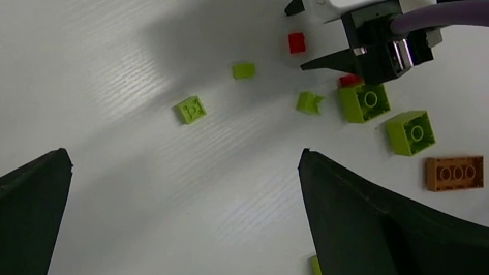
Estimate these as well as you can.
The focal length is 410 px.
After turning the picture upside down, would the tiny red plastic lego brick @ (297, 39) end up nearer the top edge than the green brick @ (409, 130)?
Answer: No.
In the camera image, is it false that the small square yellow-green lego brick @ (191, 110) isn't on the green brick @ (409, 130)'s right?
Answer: No.
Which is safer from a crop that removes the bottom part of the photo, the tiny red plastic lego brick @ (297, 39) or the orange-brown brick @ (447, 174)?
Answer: The tiny red plastic lego brick.
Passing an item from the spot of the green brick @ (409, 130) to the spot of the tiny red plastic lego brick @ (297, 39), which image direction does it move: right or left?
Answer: Left.
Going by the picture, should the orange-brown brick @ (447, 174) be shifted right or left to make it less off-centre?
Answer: Left.
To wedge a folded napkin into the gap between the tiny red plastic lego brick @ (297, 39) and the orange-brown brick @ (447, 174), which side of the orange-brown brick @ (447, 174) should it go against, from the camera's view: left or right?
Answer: Left.
